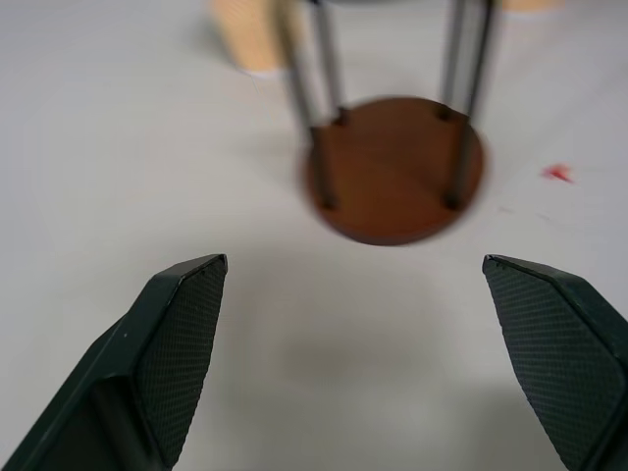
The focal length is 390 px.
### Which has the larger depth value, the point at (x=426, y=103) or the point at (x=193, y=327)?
the point at (x=426, y=103)

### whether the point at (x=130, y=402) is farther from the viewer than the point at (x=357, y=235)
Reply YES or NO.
NO

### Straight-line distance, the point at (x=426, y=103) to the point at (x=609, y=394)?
21.9 cm

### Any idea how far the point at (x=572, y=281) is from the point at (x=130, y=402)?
8.4 cm

